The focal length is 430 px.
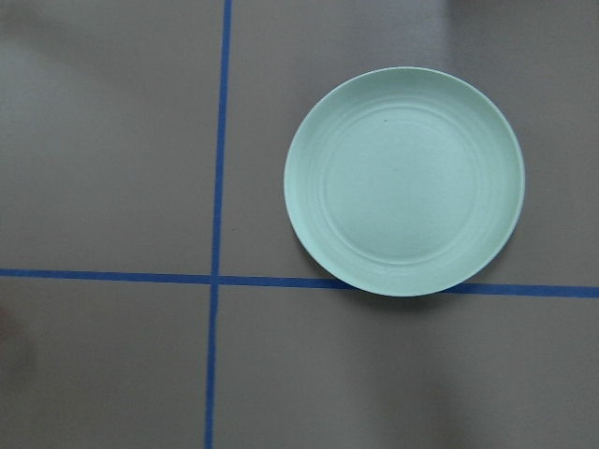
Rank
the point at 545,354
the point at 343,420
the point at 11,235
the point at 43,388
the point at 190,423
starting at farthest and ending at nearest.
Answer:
the point at 11,235 → the point at 43,388 → the point at 190,423 → the point at 343,420 → the point at 545,354

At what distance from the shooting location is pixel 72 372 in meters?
0.532

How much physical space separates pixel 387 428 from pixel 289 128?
0.334 meters

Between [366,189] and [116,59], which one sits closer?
[366,189]

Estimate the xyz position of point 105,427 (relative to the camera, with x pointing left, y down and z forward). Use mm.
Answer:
(231, 244, 511)

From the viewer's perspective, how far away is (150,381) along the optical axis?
50.3cm

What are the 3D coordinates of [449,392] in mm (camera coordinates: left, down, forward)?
(-145, 164, 417)

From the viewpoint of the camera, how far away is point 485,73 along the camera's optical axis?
1.450ft

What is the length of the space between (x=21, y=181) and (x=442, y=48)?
0.560 meters

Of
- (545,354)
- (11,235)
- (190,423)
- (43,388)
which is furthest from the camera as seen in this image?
(11,235)

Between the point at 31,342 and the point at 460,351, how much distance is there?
0.520 m

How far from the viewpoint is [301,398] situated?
0.454 m

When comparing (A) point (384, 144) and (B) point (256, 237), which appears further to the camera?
(B) point (256, 237)

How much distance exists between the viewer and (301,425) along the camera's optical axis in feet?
1.478

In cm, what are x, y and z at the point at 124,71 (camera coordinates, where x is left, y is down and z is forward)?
(22.9, -19.7, 56.1)

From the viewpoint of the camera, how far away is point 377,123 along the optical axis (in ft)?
1.507

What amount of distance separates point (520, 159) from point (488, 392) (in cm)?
22.1

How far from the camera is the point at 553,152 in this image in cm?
41.7

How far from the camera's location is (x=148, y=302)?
515mm

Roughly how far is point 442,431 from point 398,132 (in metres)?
0.301

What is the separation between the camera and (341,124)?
464 mm

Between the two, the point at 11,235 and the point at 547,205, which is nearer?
the point at 547,205

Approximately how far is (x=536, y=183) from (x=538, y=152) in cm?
3.1
